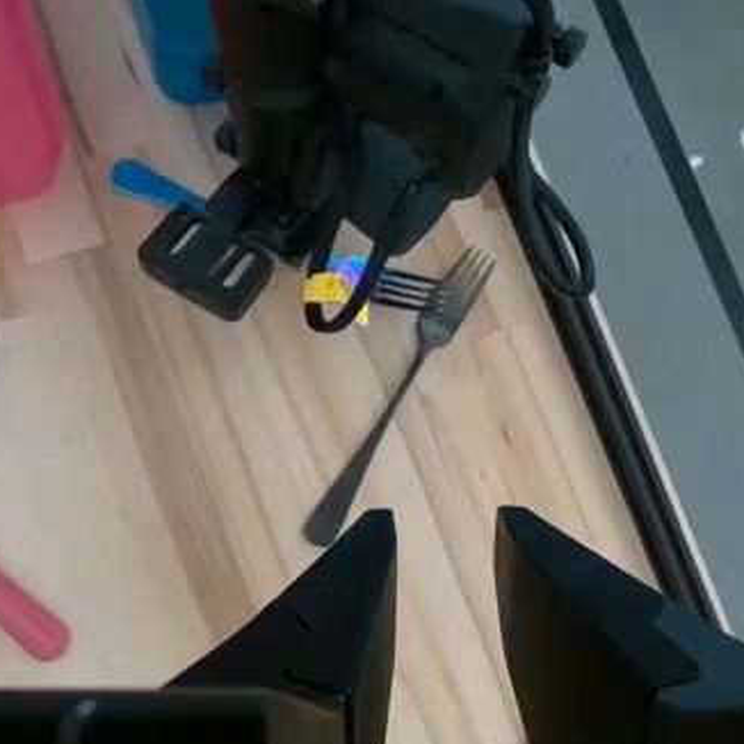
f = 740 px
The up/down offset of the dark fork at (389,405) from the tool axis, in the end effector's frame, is 100 mm down.
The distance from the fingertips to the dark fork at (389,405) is 340 mm.
